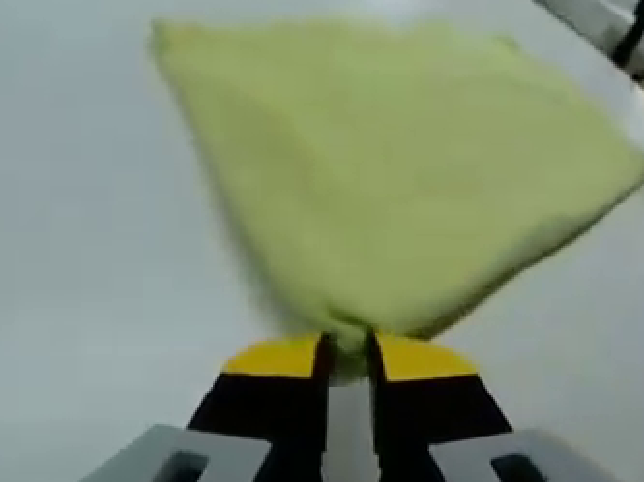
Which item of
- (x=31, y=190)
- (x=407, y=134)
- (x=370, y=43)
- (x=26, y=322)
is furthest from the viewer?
(x=370, y=43)

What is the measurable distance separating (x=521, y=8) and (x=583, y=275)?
0.535 m

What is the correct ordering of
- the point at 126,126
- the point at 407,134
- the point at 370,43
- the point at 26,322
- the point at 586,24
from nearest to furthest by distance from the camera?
the point at 26,322, the point at 126,126, the point at 407,134, the point at 370,43, the point at 586,24

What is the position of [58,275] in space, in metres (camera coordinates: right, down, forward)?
(-0.095, 0.017, 0.127)

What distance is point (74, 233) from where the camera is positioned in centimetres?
13.8

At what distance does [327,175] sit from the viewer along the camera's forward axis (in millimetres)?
179

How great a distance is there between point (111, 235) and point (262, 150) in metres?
0.077

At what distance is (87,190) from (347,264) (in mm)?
110

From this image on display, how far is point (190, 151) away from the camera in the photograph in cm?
17.6

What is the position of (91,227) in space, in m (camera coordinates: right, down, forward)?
(-0.089, -0.002, 0.141)

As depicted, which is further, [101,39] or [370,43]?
[370,43]

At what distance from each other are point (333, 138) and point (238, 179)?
0.054 m

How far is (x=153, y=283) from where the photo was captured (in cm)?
13.8

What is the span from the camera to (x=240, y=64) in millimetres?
213

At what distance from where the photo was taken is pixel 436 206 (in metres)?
0.186

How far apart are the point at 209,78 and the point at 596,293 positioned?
0.240 meters

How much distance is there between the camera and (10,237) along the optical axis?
0.127 metres

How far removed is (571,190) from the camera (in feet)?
0.735

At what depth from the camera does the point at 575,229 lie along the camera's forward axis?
209 mm

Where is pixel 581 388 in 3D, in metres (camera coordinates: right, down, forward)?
(0.112, 0.072, 0.149)

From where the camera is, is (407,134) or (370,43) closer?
(407,134)

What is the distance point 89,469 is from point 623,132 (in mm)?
489

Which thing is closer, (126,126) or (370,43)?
(126,126)
